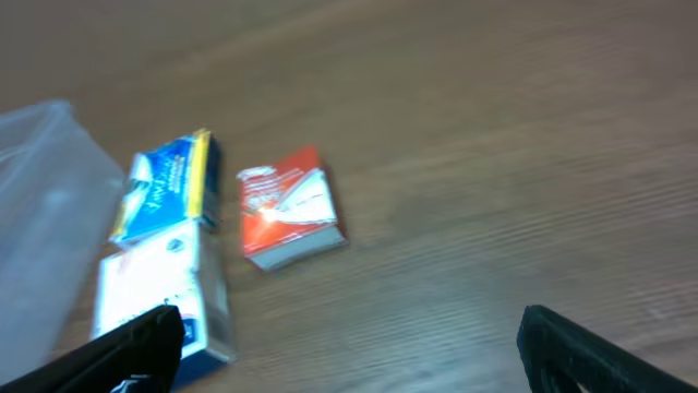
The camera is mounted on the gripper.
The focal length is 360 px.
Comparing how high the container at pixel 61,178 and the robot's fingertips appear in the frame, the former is higher.
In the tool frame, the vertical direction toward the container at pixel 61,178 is down.
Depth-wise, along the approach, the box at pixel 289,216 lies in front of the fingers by 15.9 cm.
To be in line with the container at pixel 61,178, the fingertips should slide 26.0 cm to the left.
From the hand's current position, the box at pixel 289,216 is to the left.
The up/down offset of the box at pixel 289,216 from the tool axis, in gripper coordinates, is 5.2 cm down.
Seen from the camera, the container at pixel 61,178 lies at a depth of 31.9 cm.
